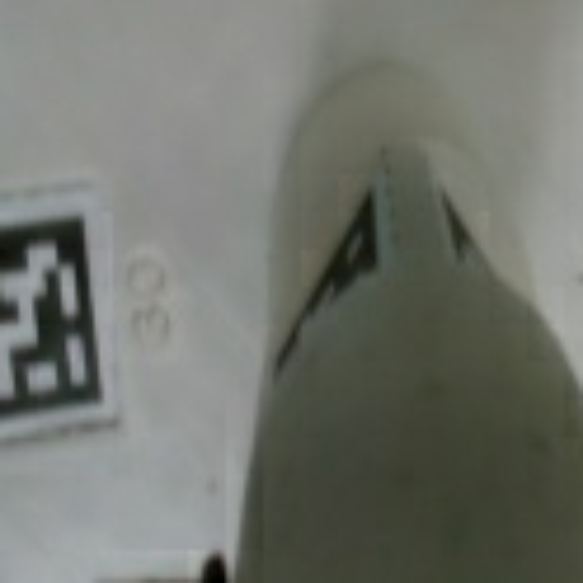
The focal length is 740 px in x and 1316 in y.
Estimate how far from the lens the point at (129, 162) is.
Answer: The camera is separated from the point at (129, 162) by 12.7 centimeters.
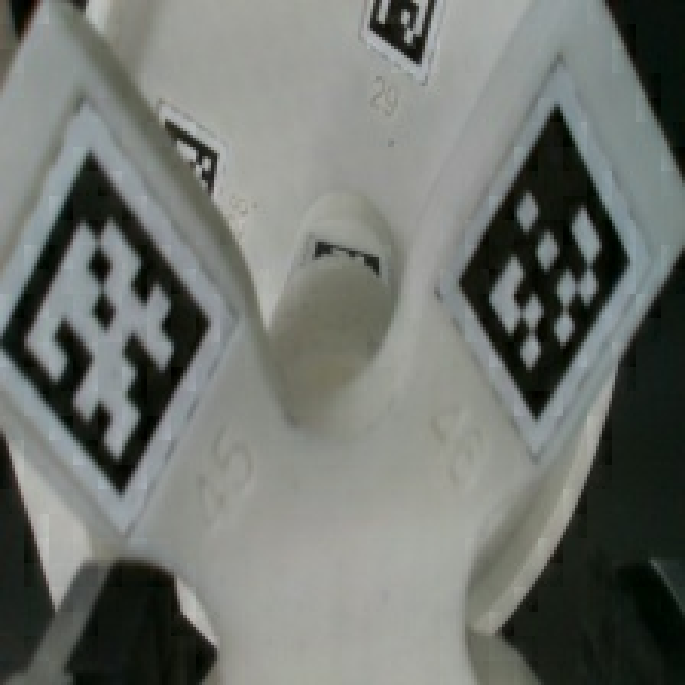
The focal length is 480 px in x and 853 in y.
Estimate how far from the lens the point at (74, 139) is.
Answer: The camera is separated from the point at (74, 139) by 6.4 centimeters.
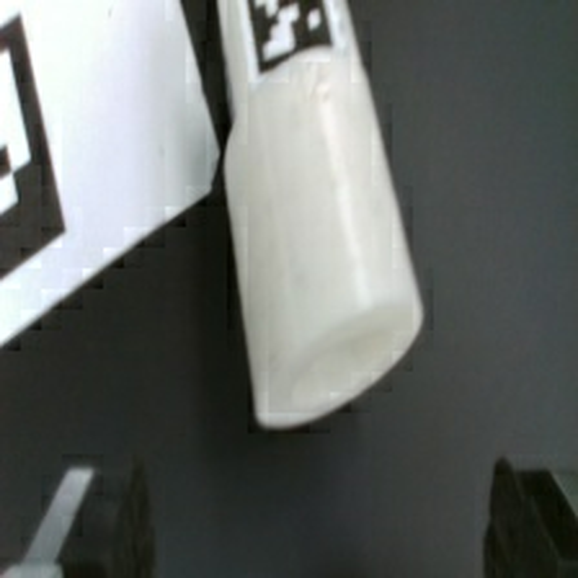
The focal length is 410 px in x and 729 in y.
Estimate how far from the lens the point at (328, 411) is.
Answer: The camera is separated from the point at (328, 411) by 11.5 centimeters.
